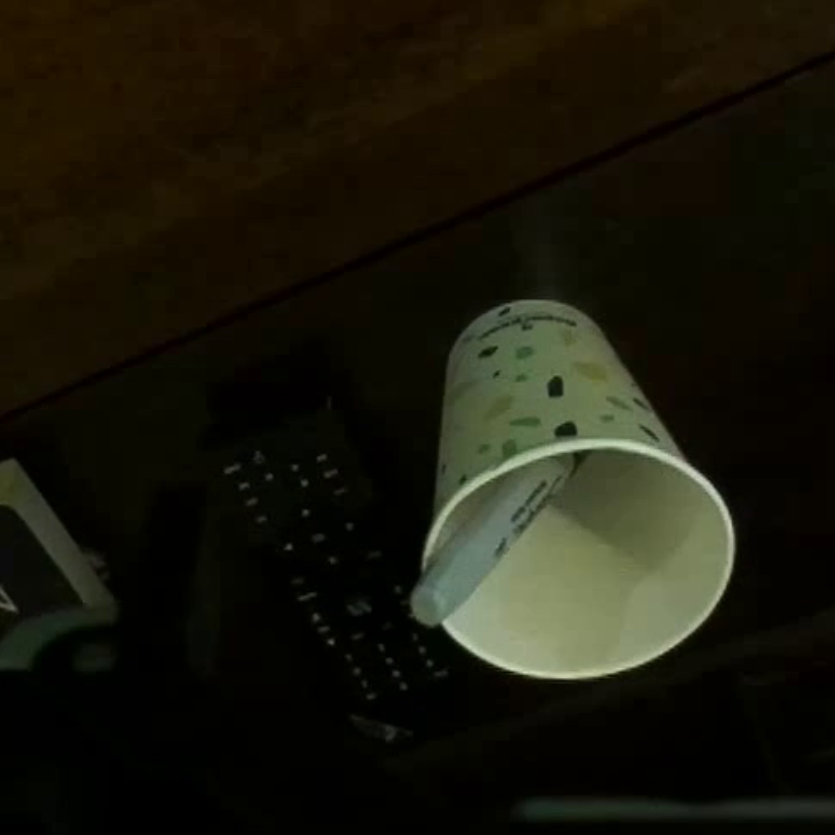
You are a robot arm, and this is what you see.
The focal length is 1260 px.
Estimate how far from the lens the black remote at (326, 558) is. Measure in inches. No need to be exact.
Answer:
19 in.
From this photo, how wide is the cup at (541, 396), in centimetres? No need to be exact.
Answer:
8 cm.
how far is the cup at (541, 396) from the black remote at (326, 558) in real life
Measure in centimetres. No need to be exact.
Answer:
13 cm.
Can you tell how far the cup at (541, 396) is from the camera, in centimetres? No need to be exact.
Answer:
37 cm.
